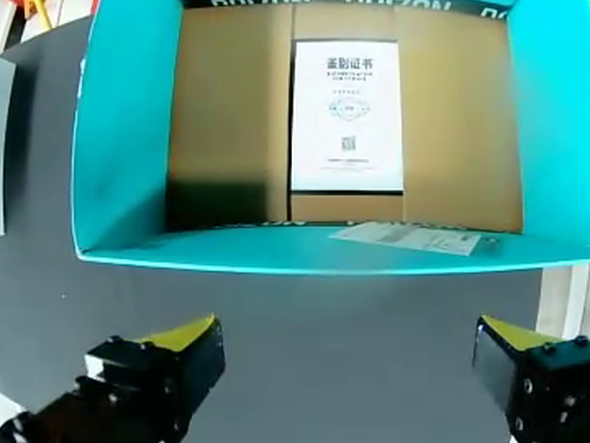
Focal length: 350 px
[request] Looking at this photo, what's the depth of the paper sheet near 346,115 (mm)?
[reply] 336
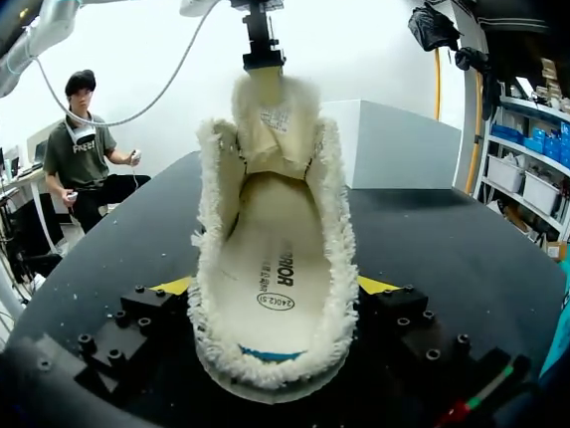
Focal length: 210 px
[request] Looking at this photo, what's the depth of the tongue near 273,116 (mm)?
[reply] 128
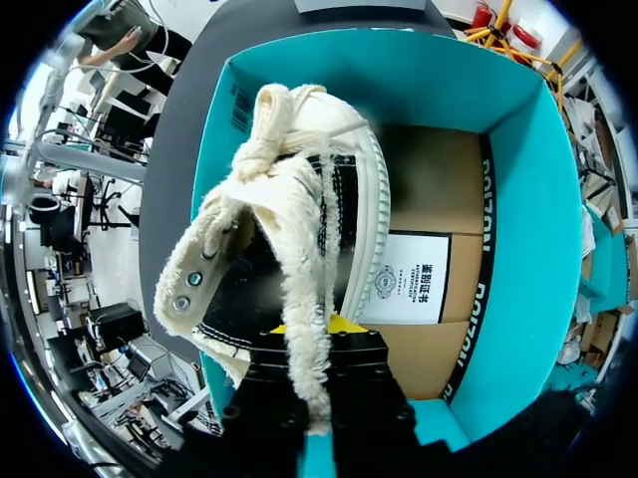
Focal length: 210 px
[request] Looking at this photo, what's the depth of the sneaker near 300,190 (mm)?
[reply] 90
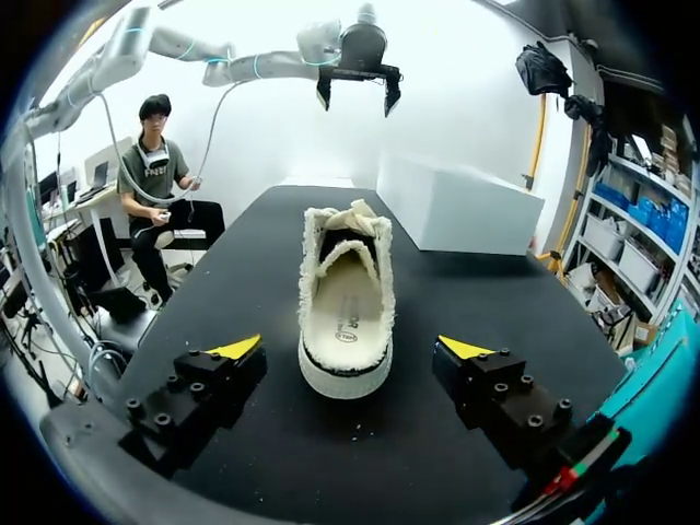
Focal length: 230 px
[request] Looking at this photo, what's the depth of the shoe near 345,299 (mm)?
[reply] 196
